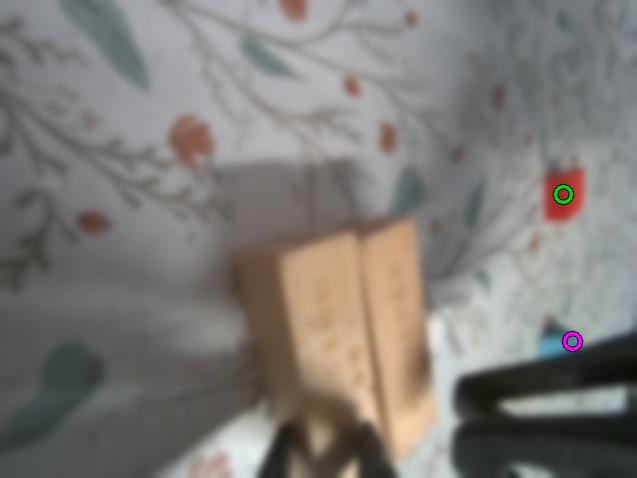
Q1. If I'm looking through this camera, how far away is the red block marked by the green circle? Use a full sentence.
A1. The estimated depth of the red block marked by the green circle from the camera is 228 millimetres.

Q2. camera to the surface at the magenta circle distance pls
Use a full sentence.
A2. Seen from the camera, the surface at the magenta circle lies at a depth of 252 millimetres.

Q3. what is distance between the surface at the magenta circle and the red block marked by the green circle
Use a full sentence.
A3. The direct distance between the surface at the magenta circle and the red block marked by the green circle works out to 113 millimetres.

